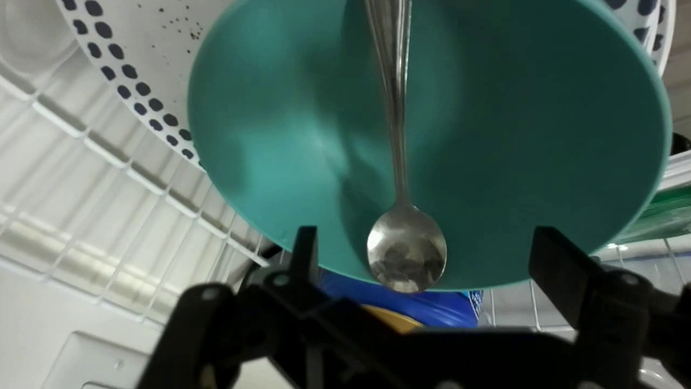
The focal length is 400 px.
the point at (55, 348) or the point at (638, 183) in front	the point at (638, 183)
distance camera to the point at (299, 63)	18 cm
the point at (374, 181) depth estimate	23 cm
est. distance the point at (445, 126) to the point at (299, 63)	8 cm
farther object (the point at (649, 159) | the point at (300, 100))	the point at (300, 100)
